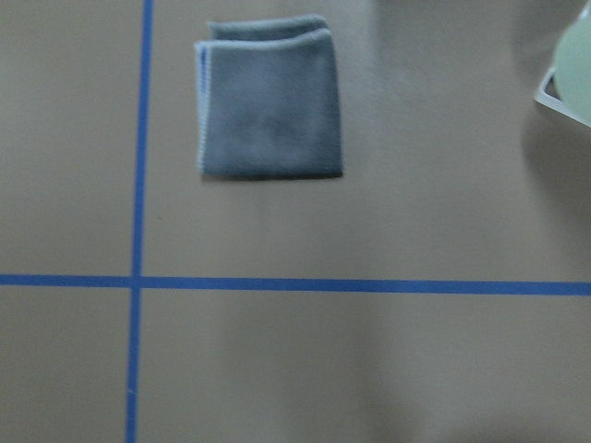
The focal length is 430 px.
- How far off is the spot at 216,369 from whoever took this picture?
- About 14.8 inches
- I'd like to know the distance between the spot at 216,369 and the folded grey cloth at 268,98.
- About 9.9 inches
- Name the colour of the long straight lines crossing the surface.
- Blue
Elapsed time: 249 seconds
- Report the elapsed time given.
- 249 seconds
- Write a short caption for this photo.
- Folded cloth on a taped surface
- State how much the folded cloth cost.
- Can't tell from the photo
